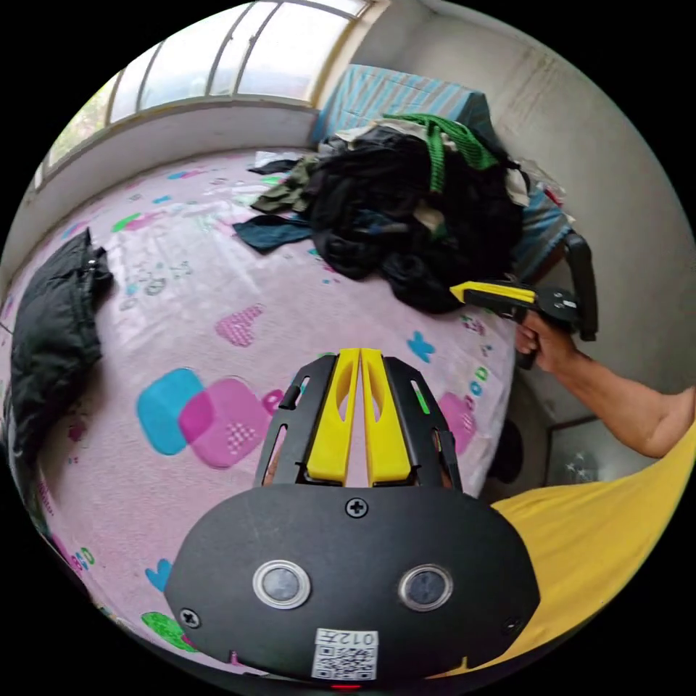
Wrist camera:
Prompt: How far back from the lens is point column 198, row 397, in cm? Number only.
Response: 28.5

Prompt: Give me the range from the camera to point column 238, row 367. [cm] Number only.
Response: 33.8

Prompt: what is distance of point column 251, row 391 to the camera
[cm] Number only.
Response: 32.6

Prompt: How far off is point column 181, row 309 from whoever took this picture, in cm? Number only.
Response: 35.0

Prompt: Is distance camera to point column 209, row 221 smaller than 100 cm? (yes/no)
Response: Yes

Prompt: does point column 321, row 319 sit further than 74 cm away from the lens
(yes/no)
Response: No

